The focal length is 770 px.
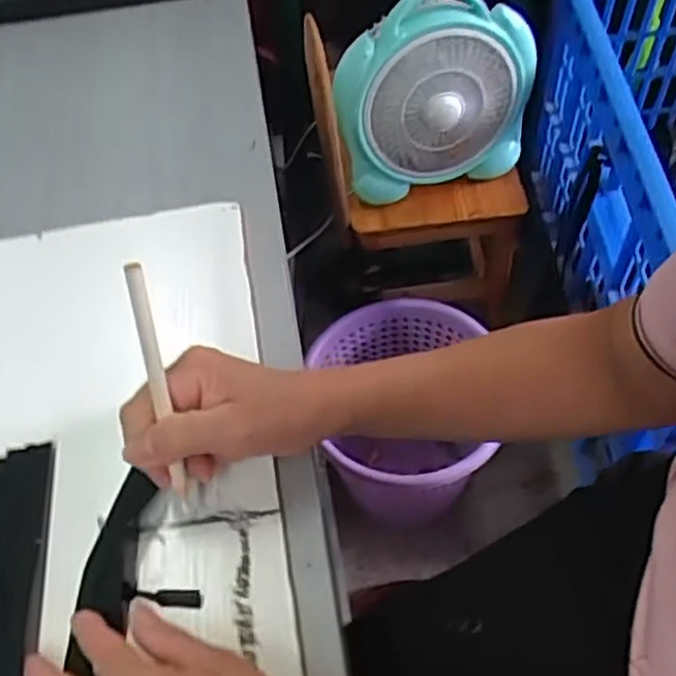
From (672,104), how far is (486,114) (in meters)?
0.45

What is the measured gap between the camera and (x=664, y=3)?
41.29 inches

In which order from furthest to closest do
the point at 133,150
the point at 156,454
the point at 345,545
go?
the point at 345,545 > the point at 133,150 > the point at 156,454

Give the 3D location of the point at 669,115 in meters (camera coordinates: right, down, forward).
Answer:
(0.514, -0.346, 1.201)

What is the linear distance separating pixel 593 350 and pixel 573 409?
0.04 metres

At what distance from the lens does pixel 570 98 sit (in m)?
1.05

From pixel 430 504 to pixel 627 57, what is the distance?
717mm

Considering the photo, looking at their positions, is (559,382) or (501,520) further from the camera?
(501,520)

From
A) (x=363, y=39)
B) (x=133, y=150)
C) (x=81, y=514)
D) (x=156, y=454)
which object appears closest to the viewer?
(x=156, y=454)

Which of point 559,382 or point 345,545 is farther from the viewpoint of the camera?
point 345,545

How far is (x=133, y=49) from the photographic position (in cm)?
80.2

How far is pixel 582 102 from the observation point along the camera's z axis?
988 mm

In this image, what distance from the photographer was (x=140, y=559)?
0.43 m

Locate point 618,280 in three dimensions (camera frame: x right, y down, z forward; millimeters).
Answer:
(334, -68, 920)

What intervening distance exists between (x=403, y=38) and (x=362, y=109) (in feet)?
0.29

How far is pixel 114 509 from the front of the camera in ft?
1.49

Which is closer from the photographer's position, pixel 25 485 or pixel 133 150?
pixel 25 485

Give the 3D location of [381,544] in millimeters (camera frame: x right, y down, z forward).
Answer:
(66, 309, 1161)

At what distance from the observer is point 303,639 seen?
41.4cm

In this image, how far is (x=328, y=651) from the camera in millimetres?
412

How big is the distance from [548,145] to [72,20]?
693 millimetres

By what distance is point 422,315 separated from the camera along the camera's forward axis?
1085 mm

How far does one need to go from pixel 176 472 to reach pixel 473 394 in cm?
18.5
